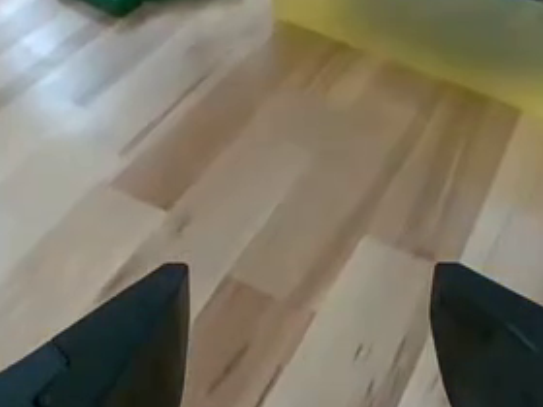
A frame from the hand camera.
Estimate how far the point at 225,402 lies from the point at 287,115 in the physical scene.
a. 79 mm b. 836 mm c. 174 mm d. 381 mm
c
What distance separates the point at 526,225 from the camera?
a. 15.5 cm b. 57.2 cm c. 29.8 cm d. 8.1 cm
c
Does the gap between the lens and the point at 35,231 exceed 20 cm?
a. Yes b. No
a
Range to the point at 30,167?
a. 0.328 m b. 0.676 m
a
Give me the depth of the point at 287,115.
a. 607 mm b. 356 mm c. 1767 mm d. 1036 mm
b
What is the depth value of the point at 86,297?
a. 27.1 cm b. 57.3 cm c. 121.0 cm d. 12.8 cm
a
